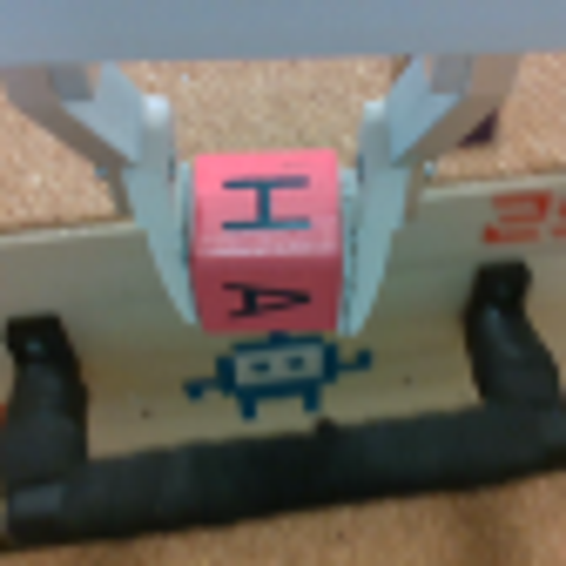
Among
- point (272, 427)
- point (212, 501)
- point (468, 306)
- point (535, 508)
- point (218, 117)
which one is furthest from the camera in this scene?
point (272, 427)

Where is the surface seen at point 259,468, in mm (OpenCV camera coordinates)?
(-11, 69, 263)

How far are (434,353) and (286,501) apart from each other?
119mm

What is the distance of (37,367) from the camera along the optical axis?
11.37 inches

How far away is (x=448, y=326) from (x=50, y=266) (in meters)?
0.177

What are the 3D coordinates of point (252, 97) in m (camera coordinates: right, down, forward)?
(-0.015, -0.078, 0.295)

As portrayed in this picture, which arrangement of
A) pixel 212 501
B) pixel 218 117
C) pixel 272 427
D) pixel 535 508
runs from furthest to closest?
pixel 272 427, pixel 535 508, pixel 218 117, pixel 212 501

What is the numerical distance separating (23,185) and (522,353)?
0.205m

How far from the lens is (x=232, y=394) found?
0.348 metres

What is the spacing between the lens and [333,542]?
0.336 m

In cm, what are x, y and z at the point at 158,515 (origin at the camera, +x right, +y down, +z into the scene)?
(-4.8, 8.5, 26.0)

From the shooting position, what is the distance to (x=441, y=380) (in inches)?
14.44

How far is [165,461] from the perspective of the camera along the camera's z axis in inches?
10.44

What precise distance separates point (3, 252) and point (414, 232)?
152 mm

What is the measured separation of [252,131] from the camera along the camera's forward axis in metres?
0.280

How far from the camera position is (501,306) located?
30.1 centimetres

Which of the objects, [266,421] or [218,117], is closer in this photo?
[218,117]

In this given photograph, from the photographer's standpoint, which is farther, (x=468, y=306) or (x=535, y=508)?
(x=535, y=508)

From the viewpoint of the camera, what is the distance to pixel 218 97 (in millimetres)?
295

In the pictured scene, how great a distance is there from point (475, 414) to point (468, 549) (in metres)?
0.092

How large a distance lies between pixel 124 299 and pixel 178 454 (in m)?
0.065

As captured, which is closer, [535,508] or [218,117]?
[218,117]

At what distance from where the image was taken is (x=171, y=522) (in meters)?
0.262
